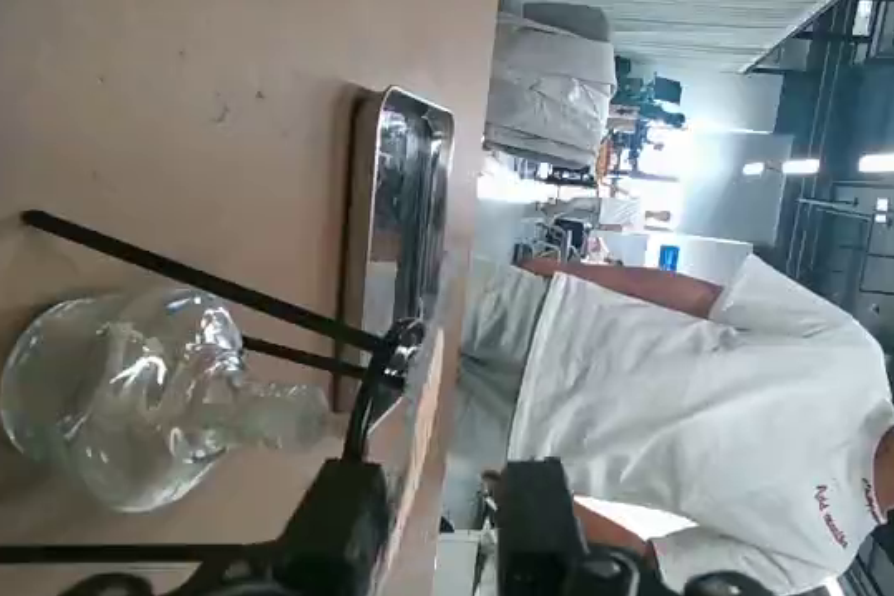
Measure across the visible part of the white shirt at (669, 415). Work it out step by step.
Actual span: about 52.7 cm
Opposite edges: (520, 392), (874, 447)
Apparent span = sqrt((874 - 520)^2 + (447 - 392)^2) = 358 px
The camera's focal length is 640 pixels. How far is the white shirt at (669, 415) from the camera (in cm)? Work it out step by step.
Depth = focal length * actual span / apparent span = 640 * 52.7 / 358 = 94.2 cm
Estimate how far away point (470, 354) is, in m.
1.075
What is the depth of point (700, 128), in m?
5.762
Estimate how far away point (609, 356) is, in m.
1.000
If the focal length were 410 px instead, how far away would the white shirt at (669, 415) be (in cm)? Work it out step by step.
Depth = focal length * actual span / apparent span = 410 * 52.7 / 358 = 60.4 cm
